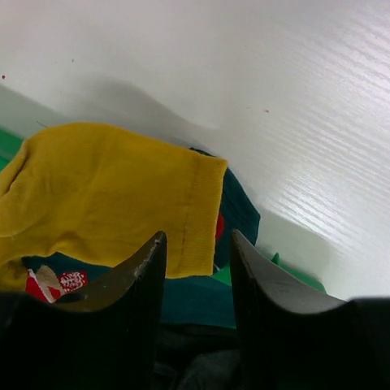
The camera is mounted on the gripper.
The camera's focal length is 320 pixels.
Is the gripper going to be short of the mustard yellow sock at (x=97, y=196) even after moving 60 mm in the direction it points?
nope
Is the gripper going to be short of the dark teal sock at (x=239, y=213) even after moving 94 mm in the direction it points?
nope
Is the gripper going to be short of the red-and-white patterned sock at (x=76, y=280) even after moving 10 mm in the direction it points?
yep
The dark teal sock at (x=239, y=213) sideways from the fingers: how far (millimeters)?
right 27 mm
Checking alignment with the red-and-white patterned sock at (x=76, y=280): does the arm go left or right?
left
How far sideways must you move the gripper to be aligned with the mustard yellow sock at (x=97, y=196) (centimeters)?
left 5.5 cm
